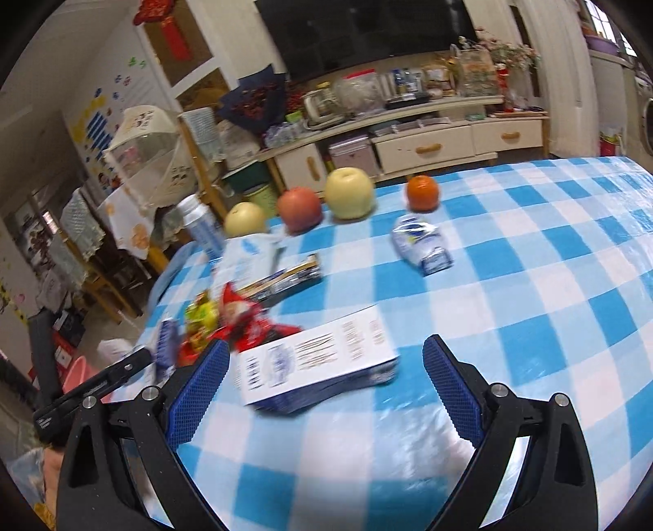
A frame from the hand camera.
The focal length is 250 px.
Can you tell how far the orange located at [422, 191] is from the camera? 31.7 cm or so.
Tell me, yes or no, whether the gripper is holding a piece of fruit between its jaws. No, the jaws are empty.
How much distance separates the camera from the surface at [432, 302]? 22.6 cm or so.
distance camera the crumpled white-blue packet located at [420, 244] 25.8 cm.
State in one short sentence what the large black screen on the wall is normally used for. It is used for watching programmes and videos.
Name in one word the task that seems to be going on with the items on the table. Tidying
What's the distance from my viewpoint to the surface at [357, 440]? I'd estimate 15.8 cm.
